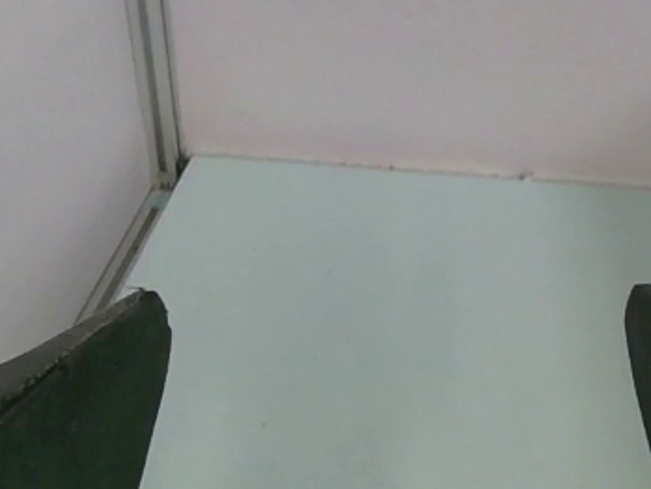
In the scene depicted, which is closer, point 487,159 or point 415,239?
point 415,239

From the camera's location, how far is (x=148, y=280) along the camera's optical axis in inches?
26.99

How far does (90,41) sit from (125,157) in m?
0.133

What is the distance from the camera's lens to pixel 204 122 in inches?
33.04

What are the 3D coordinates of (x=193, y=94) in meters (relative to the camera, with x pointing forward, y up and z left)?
(0.822, 0.153, 0.132)

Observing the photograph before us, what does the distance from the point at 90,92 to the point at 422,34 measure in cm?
30.3

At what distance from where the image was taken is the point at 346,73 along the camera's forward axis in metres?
0.784

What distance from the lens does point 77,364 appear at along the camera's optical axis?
0.115m

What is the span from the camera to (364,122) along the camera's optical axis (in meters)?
0.813

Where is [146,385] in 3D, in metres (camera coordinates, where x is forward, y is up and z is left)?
(0.143, -0.024, 0.030)

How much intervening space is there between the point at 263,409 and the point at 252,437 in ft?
0.082

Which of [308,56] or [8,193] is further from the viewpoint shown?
[308,56]

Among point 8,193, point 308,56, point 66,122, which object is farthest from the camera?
point 308,56

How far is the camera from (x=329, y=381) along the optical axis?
59.1 cm

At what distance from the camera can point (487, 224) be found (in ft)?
2.442

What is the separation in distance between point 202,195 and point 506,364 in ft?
1.129

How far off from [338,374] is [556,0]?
1.291ft

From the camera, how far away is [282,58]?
30.85 inches

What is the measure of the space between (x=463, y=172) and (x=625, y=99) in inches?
6.99

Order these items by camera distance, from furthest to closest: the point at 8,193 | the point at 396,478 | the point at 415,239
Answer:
the point at 415,239, the point at 8,193, the point at 396,478

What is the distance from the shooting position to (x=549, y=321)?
637mm

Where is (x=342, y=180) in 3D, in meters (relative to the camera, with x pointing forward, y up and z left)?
(0.806, 0.065, -0.019)

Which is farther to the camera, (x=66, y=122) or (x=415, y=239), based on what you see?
(x=415, y=239)
